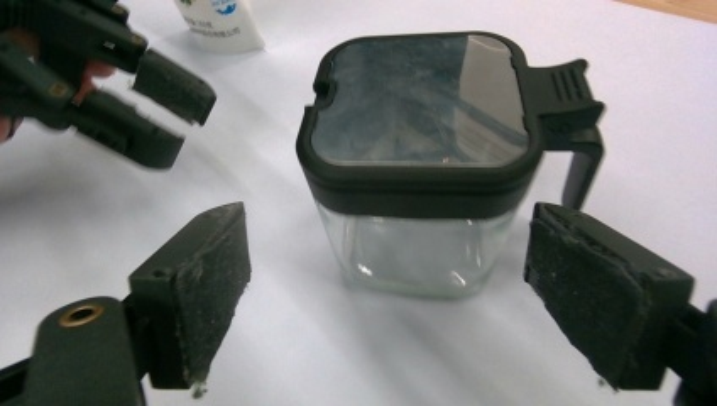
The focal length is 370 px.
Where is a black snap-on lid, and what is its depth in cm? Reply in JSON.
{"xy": [433, 119], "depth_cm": 11.6}
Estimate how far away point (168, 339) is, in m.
0.064
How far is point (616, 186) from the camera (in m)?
0.191
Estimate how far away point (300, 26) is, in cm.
32.6
